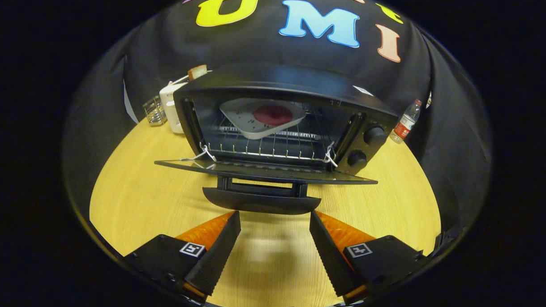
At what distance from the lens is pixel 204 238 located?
0.267ft

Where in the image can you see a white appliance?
(171, 109)

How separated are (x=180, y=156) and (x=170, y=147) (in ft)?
0.213

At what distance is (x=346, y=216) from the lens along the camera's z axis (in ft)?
0.650

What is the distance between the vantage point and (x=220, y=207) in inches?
8.12

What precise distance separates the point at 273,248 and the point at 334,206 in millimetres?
132

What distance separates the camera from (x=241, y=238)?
6.51 inches

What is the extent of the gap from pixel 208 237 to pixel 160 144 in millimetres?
378

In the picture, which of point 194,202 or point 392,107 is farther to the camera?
point 392,107

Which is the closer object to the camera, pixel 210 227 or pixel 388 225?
pixel 210 227

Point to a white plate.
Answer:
[253,121]

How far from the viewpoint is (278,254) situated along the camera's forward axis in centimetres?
14.7

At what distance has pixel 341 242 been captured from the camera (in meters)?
0.074

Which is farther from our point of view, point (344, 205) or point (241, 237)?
point (344, 205)

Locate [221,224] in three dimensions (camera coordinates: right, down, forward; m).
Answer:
(-0.048, 0.075, 0.112)

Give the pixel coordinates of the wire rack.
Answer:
[262,146]

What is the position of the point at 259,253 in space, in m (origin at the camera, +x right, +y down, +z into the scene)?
(-0.021, 0.153, 0.147)

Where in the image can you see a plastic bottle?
(405,122)

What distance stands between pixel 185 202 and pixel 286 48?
26.83 inches

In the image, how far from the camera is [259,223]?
0.188 m

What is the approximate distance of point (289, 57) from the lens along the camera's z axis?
47.6 centimetres

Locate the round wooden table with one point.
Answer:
(136,202)

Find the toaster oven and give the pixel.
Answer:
[280,121]
